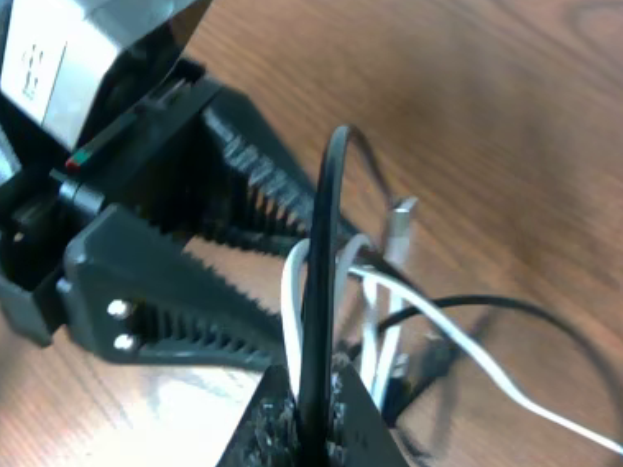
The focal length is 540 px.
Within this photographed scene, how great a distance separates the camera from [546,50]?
456mm

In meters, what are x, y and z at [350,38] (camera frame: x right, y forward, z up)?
(0.037, 0.496, 0.182)

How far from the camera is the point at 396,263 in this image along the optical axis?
0.431 meters

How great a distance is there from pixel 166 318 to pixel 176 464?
30.4 cm

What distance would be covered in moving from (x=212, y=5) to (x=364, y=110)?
0.203 m

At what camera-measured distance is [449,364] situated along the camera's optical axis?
404mm

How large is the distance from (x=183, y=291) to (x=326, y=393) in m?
0.072

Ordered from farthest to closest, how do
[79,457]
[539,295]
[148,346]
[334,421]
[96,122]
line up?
[79,457], [539,295], [148,346], [96,122], [334,421]

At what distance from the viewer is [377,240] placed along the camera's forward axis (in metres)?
0.439

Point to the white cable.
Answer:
(500,382)

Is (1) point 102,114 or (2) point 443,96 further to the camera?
(2) point 443,96

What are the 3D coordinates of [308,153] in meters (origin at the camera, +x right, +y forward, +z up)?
(-0.003, 0.473, 0.071)

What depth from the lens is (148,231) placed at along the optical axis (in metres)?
0.146

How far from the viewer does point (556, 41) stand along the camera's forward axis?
0.456m

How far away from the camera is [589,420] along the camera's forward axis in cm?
37.7

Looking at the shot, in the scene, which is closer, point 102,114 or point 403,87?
point 102,114

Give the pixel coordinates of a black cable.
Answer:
(329, 242)

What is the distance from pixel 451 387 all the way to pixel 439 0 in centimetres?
34.0

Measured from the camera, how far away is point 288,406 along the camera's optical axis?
80 mm
